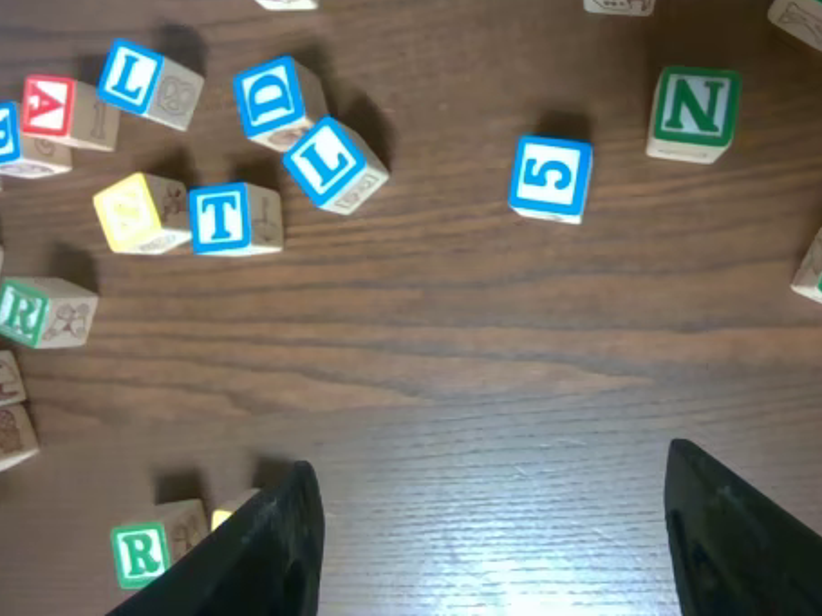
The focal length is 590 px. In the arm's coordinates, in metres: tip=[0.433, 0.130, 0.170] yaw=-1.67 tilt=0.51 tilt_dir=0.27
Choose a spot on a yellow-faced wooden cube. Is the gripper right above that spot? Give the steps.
Yellow-faced wooden cube: at (143, 208)
Spot straight below the gripper: (555, 382)
Offset right in the image ≈ -0.192 m
Offset up in the image ≈ 0.080 m
Image right, in the arm's axes = (cos(yaw), sin(yaw)) = (cos(-1.67), sin(-1.67)) = (-0.099, -0.995)
Image up, in the arm's axes = (-sin(yaw), cos(yaw)) = (0.995, -0.099)
Move = offset right * image right + offset up * image up = -0.192 * (-0.099, -0.995) + 0.080 * (0.995, -0.099) = (0.099, 0.183) m
Target = tip + move = (0.433, 0.130) + (0.099, 0.183) = (0.532, 0.313) m
Distance to move = sqrt(0.099^2 + 0.183^2) = 0.208 m
Lined up (within 0.02 m)? 0.208 >= 0.02, so no
